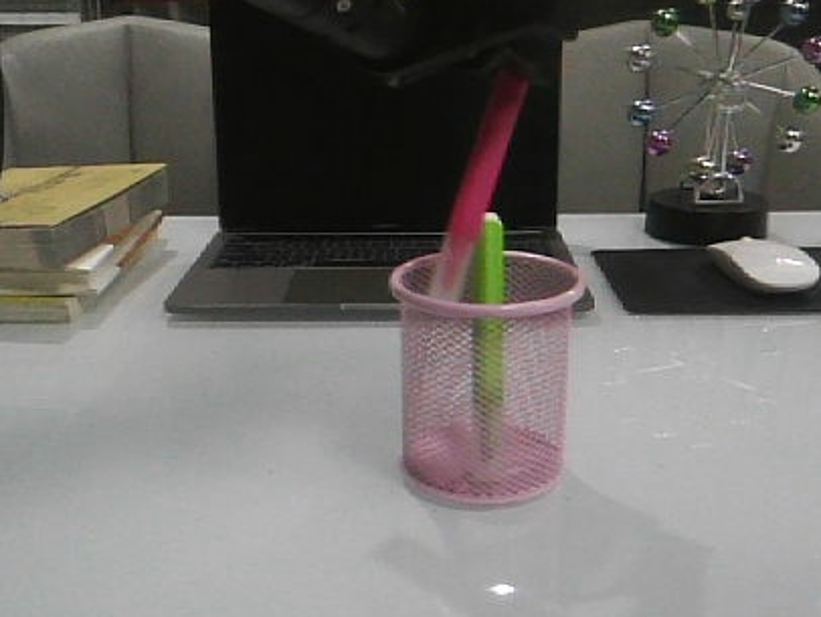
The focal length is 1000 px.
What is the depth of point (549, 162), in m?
0.869
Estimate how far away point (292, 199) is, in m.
0.877
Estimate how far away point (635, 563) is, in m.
0.422
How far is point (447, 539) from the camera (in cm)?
44.4
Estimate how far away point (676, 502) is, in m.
0.468
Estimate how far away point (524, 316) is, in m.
0.419
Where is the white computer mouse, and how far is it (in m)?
(773, 266), 0.731 m
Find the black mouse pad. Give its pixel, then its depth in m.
(733, 276), 0.741 m
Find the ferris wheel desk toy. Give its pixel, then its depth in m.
(690, 106), 1.120 m
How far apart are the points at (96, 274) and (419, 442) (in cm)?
35.4
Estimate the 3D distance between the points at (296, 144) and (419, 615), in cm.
58.3
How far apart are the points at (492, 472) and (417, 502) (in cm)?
4.2
